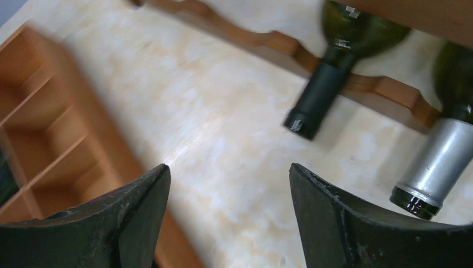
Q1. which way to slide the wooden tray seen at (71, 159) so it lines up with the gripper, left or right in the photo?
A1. right

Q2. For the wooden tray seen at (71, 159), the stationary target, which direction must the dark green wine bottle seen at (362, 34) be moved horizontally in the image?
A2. left

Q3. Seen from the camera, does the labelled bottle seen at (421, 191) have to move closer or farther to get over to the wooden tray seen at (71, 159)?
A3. farther

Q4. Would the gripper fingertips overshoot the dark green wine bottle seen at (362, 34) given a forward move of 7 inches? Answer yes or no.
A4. yes

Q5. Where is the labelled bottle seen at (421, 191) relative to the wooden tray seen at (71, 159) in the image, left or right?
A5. right

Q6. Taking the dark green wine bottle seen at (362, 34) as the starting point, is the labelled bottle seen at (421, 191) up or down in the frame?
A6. down

